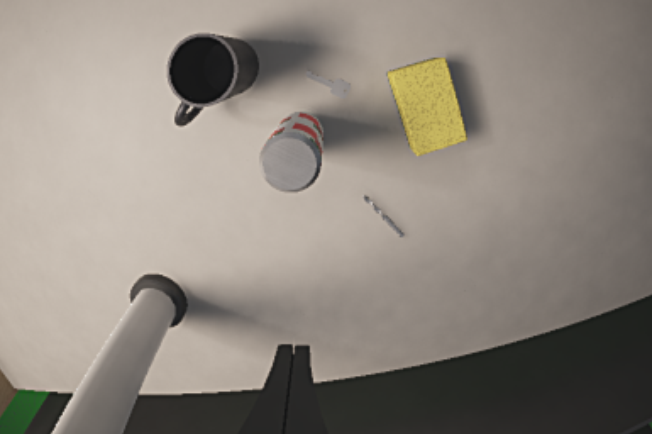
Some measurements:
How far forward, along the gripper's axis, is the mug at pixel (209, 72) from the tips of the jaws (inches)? Close to 13.4 inches.
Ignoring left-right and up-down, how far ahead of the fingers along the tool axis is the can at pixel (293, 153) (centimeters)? 21.2 centimeters.
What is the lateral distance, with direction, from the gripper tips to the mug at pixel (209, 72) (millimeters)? Looks like 124 millimeters to the left.
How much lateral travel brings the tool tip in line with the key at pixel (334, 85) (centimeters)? From here, 1.9 centimeters to the right.
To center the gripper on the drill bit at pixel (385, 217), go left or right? Right.
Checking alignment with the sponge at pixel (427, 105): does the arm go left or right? I'd say right.
